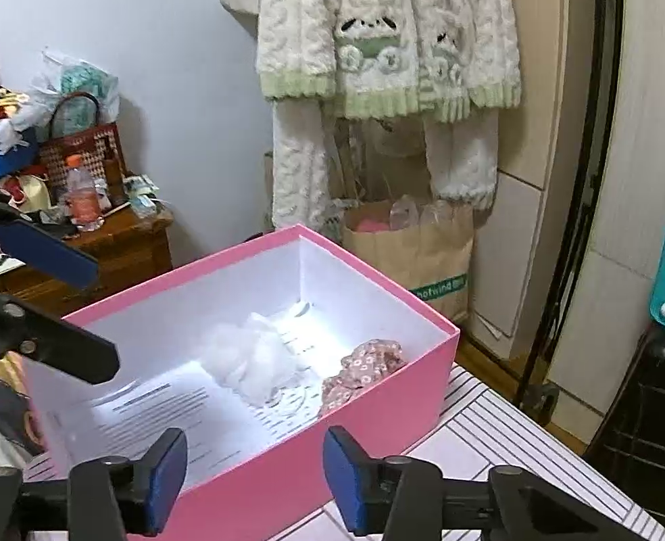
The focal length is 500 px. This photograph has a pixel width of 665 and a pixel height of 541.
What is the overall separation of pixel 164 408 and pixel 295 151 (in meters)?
0.653

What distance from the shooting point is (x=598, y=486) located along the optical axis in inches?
14.27

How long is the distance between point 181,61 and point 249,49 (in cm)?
21.3

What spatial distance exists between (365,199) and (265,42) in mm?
829

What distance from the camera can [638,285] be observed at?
917 mm

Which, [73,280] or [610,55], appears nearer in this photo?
[73,280]

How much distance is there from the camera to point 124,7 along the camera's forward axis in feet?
3.708

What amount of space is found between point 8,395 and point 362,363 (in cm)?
74.8

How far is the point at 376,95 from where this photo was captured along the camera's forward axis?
0.894 metres

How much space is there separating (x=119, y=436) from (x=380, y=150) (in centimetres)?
122.1

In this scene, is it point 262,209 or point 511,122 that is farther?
point 262,209

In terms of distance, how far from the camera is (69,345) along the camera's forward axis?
0.527 feet

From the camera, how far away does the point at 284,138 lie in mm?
960

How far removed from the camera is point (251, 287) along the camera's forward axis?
48.5cm

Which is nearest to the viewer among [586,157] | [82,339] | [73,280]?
[82,339]

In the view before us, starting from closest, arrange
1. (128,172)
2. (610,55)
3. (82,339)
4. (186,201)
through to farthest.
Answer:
(82,339)
(610,55)
(128,172)
(186,201)

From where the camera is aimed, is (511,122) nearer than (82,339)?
No

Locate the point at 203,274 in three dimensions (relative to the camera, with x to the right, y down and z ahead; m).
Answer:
(-0.115, 0.003, 0.439)

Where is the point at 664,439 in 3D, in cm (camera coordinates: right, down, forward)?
(61.4, 27.3, 72.8)

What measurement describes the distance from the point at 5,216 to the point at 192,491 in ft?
0.576

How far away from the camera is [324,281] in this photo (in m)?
0.490

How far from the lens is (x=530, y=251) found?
123.6 centimetres

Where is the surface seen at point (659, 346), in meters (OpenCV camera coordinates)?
(0.568, 0.108, 0.725)
